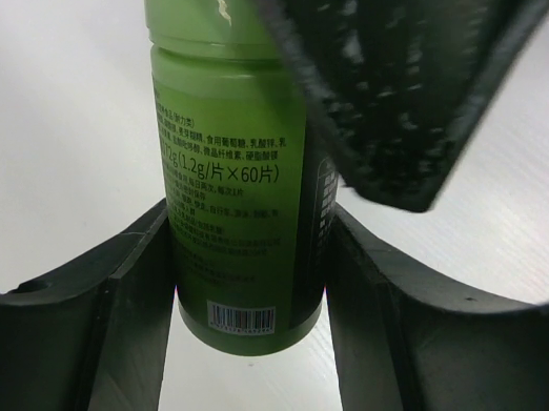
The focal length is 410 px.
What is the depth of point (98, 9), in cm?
38.7
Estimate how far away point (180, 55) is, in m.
0.083
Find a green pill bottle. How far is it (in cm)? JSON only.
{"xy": [252, 180], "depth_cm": 9.0}
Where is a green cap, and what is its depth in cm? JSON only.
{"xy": [201, 12], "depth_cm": 7.5}
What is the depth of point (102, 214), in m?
0.377
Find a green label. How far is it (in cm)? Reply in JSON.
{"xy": [231, 150], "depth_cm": 8.7}
